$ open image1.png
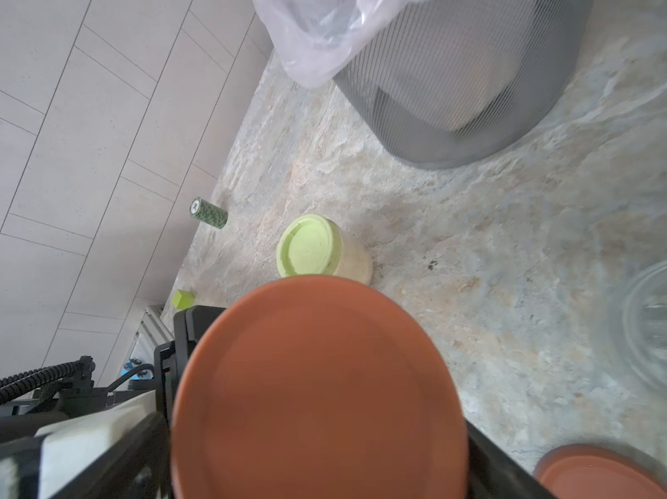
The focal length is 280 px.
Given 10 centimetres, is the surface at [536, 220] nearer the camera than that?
no

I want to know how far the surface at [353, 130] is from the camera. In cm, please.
~47 centimetres

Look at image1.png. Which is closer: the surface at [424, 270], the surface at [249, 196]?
the surface at [424, 270]

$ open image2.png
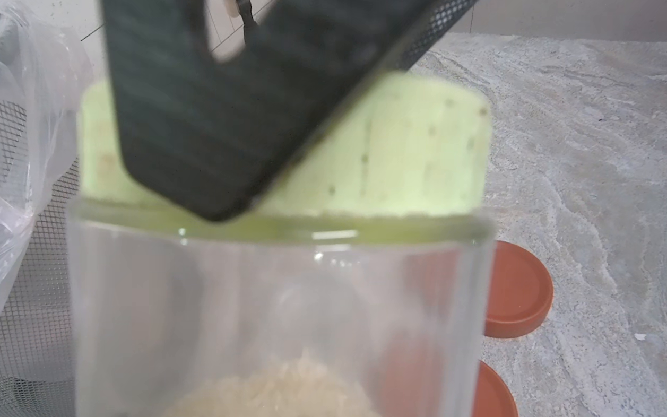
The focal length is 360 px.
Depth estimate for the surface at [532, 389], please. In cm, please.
~30 centimetres

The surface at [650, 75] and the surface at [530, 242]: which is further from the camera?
the surface at [650, 75]

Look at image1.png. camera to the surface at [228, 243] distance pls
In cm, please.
~57 centimetres

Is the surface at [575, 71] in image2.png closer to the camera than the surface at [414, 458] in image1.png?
no

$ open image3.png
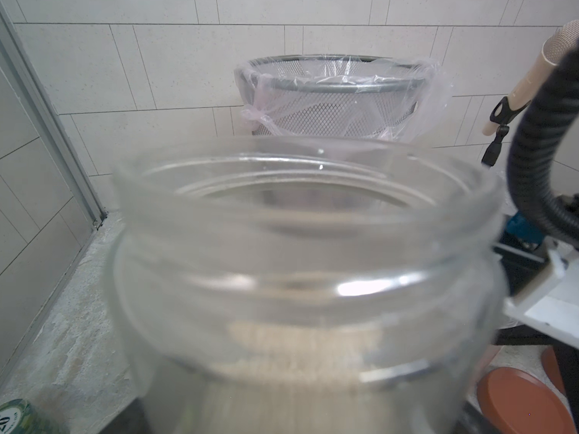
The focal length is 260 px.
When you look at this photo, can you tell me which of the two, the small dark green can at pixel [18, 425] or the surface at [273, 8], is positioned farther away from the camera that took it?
the surface at [273, 8]

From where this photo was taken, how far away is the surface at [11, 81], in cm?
~43 centimetres

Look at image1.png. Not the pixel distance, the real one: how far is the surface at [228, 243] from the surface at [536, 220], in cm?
~50 centimetres

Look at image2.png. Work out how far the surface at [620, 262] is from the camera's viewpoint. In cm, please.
~36 centimetres

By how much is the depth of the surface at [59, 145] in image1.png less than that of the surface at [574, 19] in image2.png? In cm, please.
16 centimetres

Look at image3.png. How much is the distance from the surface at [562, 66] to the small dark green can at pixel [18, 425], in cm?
~40 centimetres

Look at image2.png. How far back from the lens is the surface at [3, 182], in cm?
~17 centimetres

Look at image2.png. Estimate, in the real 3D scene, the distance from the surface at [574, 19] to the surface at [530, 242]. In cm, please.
~43 centimetres

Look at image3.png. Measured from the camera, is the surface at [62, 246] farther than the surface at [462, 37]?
no

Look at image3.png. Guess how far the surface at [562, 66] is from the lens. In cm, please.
~7 centimetres

